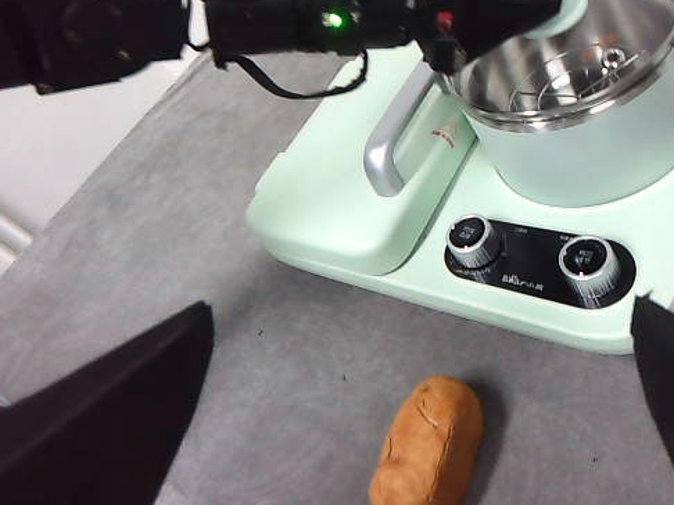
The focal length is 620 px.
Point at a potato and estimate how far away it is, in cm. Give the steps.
Location: (427, 443)
Edge pixels: (386, 434), (474, 459)
Size in pixels = sqrt((474 - 386)**2 + (459 - 434)**2) = 91 px
Actual size ~ 5.7 cm
Depth = focal length * actual size / size in pixels = 620 * 5.7 / 91 = 38.8 cm
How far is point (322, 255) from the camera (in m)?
0.487
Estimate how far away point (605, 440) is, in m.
0.378
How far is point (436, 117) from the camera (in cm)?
49.3
